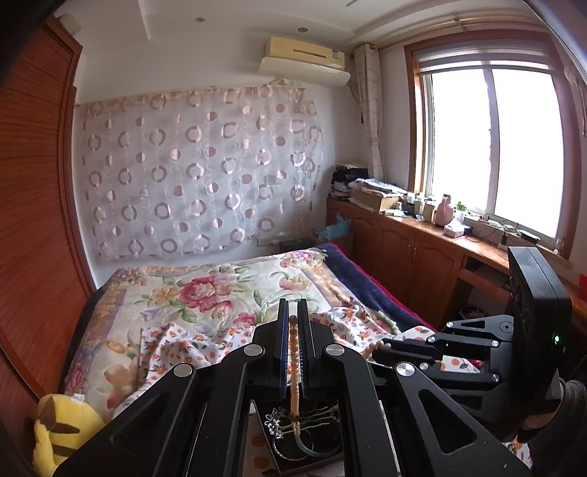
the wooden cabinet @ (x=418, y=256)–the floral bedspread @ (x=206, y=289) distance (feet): 4.4
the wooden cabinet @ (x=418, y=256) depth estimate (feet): 4.5
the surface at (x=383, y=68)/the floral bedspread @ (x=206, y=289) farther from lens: surface at (x=383, y=68)
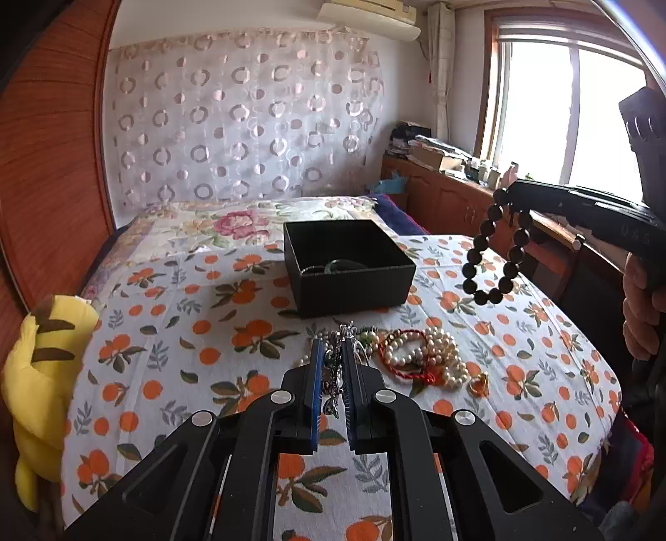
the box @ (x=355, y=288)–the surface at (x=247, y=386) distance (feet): 0.5
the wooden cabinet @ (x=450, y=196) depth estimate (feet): 5.1
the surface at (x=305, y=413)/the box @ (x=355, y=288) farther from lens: box @ (x=355, y=288)
